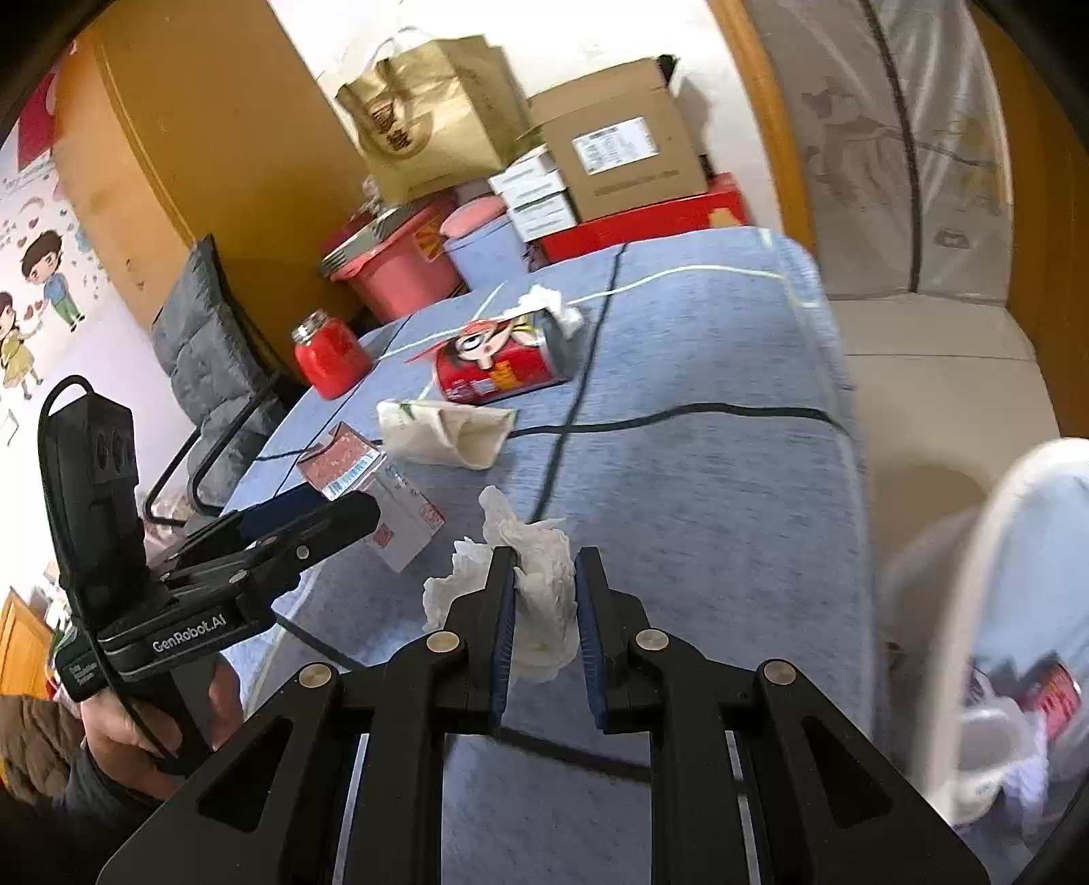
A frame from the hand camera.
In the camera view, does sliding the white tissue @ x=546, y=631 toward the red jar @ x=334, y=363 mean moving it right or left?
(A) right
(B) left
B
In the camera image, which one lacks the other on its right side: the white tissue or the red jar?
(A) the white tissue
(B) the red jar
A
